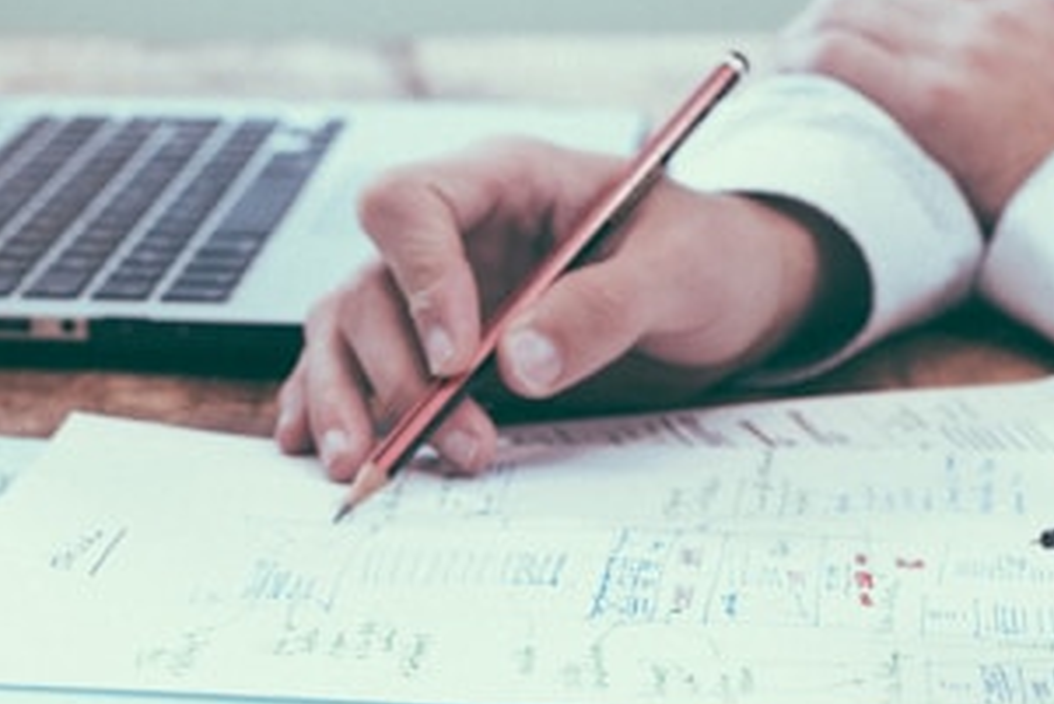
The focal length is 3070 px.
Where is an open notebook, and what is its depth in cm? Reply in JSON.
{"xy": [548, 593], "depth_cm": 60.7}
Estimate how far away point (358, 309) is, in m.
0.69
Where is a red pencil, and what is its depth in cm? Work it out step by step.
Pixel: (548, 274)
Opposite edges: (337, 513), (740, 57)
Apparent size = sqrt((740 - 337)**2 + (513 - 57)**2) = 609 px
True size ~ 13.4 cm
Distance = focal length * true size / apparent size = 3070 * 13.4 / 609 = 67.6 cm
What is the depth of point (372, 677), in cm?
57.9
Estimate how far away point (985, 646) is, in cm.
58.8
